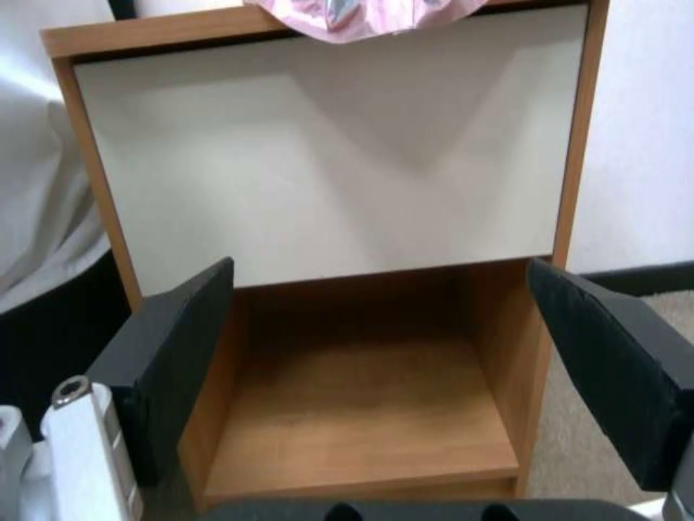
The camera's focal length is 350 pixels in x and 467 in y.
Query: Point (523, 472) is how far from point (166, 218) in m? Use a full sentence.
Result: The vector from point (166, 218) to point (523, 472) has a length of 0.414 m.
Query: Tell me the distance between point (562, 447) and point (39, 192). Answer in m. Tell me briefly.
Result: The Euclidean distance from point (562, 447) to point (39, 192) measures 0.649 m.
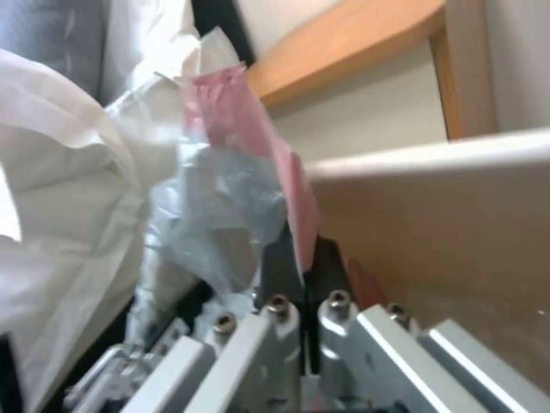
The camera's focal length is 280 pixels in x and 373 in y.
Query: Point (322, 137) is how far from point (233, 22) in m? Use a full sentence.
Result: The vector from point (233, 22) to point (322, 137) has a length of 0.475 m.
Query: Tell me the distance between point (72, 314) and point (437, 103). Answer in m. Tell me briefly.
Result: The Euclidean distance from point (72, 314) to point (437, 103) measures 0.468 m.
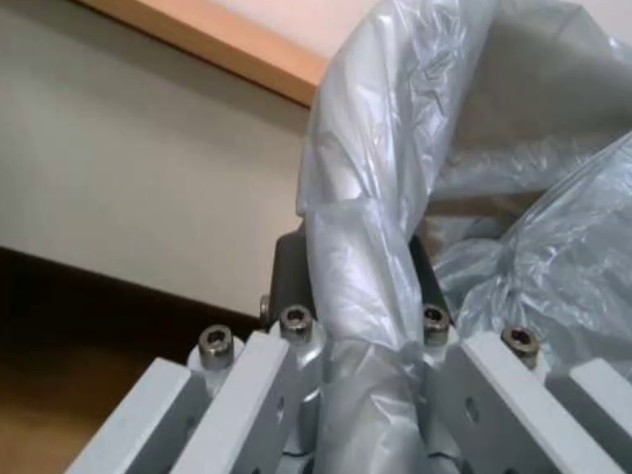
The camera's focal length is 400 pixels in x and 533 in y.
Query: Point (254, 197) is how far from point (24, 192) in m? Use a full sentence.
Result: The vector from point (24, 192) to point (254, 197) has a length of 0.157 m.
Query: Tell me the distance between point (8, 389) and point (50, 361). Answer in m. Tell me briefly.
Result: The Euclidean distance from point (8, 389) to point (50, 361) measures 0.052 m.
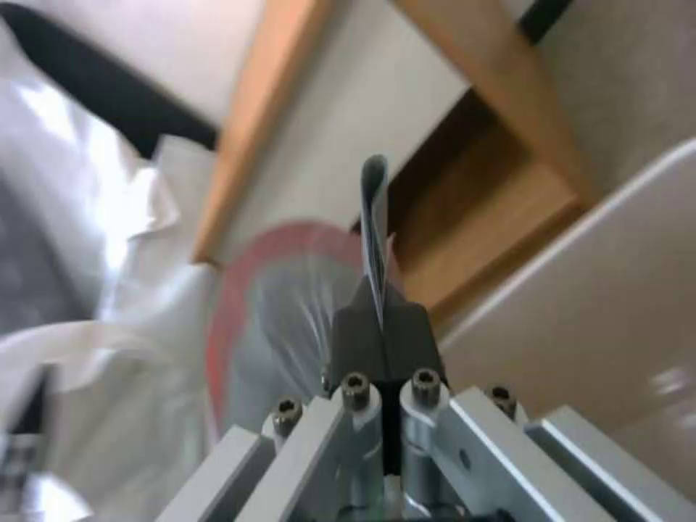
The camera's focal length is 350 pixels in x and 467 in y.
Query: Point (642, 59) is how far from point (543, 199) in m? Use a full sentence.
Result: The vector from point (543, 199) to point (642, 59) has a length of 0.214 m.
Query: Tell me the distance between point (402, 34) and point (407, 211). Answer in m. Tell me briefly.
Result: The Euclidean distance from point (402, 34) to point (407, 211) measures 0.434 m.
